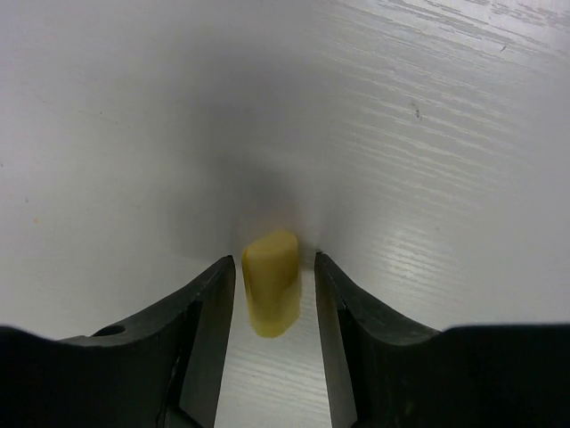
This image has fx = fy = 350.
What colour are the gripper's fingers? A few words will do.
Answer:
They are black.
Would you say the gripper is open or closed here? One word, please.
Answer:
Open
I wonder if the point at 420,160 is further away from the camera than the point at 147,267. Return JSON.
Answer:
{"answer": false}
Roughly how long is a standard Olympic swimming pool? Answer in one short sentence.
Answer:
An Olympic swimming pool is 50 metres long.
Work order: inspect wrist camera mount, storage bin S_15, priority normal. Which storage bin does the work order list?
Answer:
The work order lists storage bin S_15.
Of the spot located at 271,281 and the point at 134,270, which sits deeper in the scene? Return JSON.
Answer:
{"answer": "point at 134,270"}
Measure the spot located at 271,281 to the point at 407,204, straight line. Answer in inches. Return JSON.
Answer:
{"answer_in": 2.4}
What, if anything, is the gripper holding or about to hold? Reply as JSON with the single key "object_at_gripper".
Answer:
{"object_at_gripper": "small yellow tapered object between the fingertips"}
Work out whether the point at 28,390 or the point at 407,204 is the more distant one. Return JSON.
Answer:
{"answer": "point at 407,204"}
